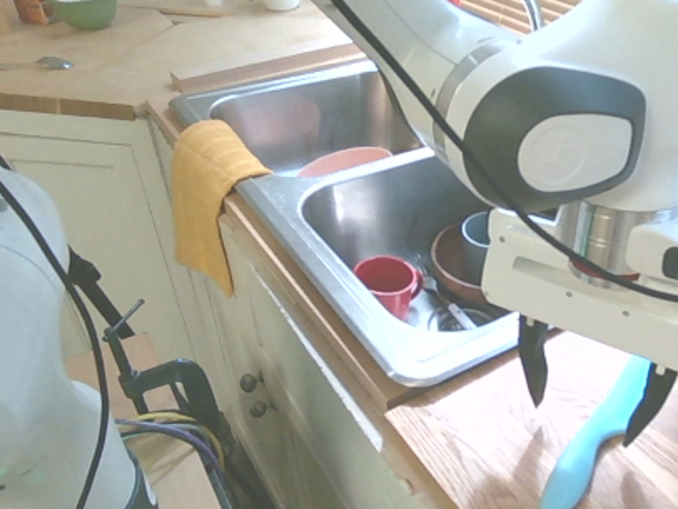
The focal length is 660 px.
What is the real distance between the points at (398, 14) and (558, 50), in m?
0.116
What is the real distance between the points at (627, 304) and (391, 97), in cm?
22.5
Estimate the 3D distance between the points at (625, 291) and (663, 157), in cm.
11.0
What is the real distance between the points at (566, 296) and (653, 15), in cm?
21.4
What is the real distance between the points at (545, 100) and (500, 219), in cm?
18.6
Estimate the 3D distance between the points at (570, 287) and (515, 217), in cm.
6.9
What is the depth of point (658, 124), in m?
0.393
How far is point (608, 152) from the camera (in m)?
0.373
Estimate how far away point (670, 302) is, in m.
0.460
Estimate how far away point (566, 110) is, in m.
0.351
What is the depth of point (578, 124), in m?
0.359
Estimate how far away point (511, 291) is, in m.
0.534
